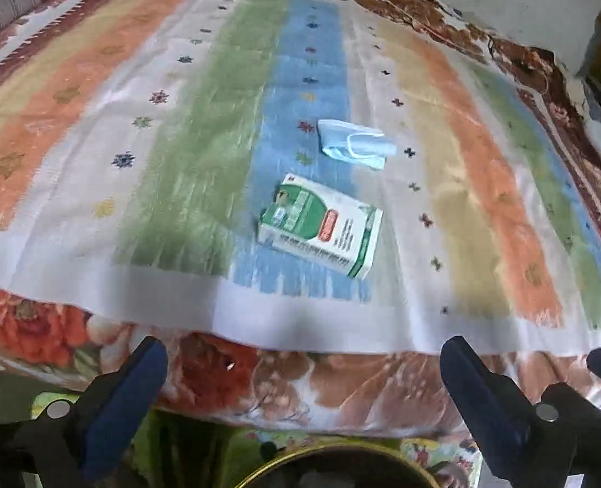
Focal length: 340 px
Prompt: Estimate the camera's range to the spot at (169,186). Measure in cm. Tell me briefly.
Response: Its depth is about 29.6 cm.

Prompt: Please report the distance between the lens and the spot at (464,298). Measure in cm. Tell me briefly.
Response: The depth is 31.8 cm.

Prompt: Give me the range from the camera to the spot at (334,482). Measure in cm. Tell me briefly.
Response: About 35.2 cm.

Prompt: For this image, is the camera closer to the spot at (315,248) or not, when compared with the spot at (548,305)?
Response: Yes

